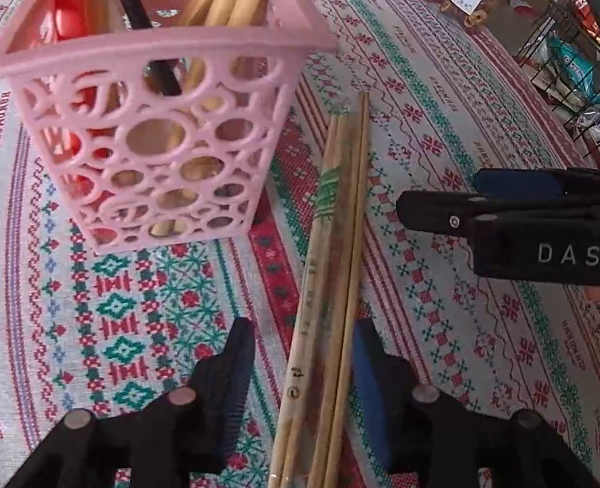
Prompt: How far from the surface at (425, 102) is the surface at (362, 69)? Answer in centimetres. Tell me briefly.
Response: The Euclidean distance from the surface at (362, 69) to the surface at (425, 102) measures 5.3 cm.

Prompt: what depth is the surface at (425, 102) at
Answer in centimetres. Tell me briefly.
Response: The camera is separated from the surface at (425, 102) by 23.5 cm.

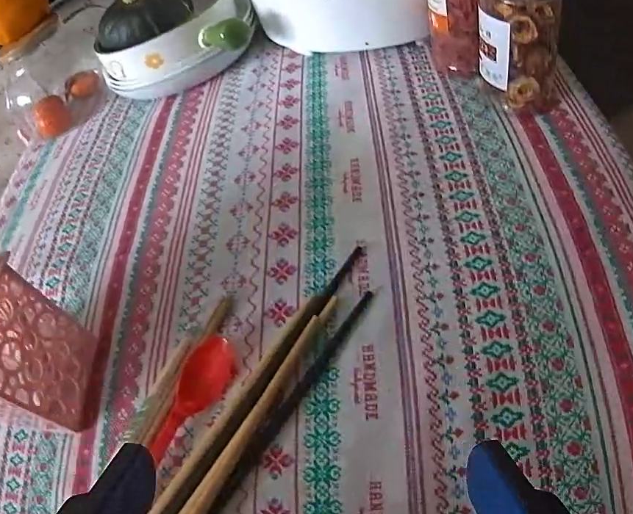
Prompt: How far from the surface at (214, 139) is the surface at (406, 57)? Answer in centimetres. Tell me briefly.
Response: The Euclidean distance from the surface at (406, 57) to the surface at (214, 139) measures 18.5 cm.

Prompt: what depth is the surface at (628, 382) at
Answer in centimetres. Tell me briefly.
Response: The camera is separated from the surface at (628, 382) by 18.4 cm.

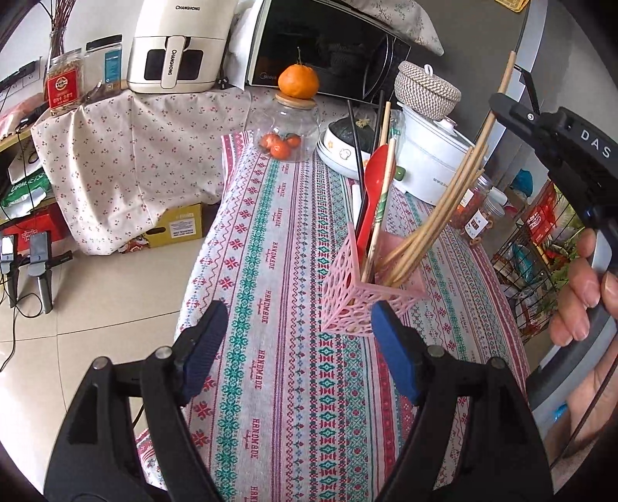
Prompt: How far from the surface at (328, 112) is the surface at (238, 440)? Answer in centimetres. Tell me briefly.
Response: The Euclidean distance from the surface at (238, 440) to the surface at (328, 112) measures 73.6 cm.

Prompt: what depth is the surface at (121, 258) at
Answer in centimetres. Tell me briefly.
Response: The camera is separated from the surface at (121, 258) by 54.8 cm.

